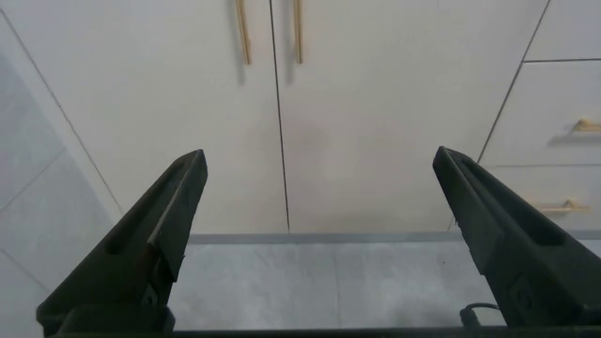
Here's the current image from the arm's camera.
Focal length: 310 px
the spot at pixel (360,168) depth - 661mm
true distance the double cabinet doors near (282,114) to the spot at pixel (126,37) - 282mm
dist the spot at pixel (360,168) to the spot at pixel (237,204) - 299mm
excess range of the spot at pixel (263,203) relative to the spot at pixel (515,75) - 195mm
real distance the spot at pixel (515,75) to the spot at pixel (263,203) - 559mm
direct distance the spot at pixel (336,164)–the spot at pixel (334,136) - 72mm
